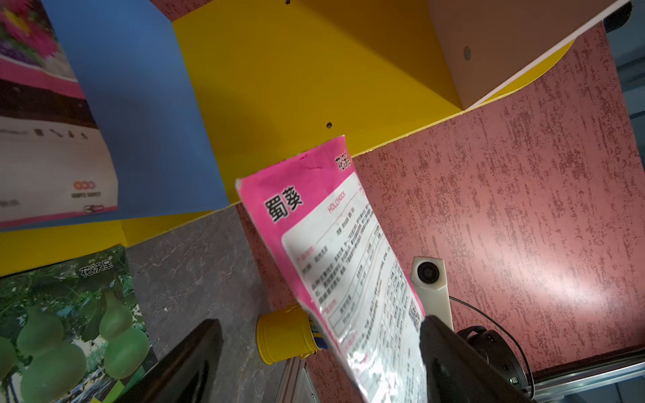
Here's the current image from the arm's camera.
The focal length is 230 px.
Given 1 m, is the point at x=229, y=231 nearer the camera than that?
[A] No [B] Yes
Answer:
B
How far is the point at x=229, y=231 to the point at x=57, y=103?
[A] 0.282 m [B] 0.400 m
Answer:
B
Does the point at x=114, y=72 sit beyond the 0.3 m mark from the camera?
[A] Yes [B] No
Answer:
B
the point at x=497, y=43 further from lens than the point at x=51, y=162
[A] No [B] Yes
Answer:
B
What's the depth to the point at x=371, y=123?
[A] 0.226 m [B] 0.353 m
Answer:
A
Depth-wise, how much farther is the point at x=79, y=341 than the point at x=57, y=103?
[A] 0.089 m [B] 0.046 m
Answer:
A
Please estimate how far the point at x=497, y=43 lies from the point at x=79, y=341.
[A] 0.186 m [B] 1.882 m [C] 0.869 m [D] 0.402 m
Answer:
D
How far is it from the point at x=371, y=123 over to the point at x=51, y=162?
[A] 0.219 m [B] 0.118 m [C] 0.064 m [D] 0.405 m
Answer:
A
